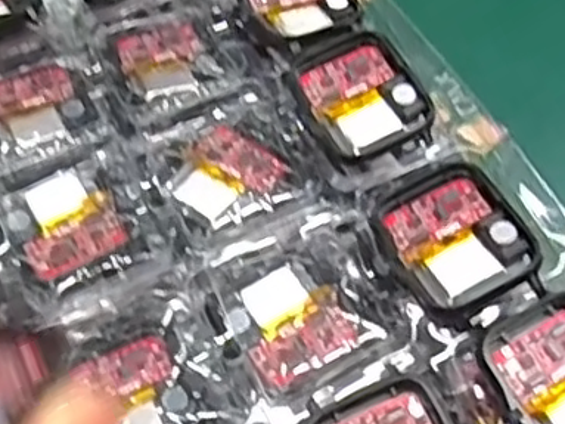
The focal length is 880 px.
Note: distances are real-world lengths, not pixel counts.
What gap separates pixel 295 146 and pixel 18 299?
0.100 metres

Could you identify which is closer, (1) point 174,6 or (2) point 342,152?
(2) point 342,152

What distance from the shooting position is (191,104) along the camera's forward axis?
0.299 meters

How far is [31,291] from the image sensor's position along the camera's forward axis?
10.29 inches

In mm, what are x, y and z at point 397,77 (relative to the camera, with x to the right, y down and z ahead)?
(37, -44, 286)

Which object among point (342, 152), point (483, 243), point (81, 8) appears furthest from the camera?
point (81, 8)

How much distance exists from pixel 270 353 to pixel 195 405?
2.6 centimetres

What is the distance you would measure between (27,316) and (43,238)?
0.094ft

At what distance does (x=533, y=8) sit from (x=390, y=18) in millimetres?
63

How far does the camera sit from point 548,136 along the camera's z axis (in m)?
0.354

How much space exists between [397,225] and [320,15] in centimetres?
9.0

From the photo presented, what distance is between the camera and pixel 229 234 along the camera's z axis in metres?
0.270

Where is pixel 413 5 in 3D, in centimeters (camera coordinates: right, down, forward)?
(5.9, -9.4, 39.7)

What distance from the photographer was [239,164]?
28.9 centimetres

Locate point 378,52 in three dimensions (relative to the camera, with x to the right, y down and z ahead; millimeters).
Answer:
(32, -53, 292)

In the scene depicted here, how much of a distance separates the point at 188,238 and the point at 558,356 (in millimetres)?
111

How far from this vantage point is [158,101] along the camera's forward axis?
0.987 feet

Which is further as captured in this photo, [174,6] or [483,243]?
[174,6]

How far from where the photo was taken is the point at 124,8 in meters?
0.322

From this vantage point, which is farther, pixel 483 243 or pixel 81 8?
pixel 81 8

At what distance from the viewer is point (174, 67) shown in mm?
313

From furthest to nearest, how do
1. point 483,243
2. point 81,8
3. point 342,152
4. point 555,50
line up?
1. point 555,50
2. point 81,8
3. point 342,152
4. point 483,243

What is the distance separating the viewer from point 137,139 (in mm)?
286
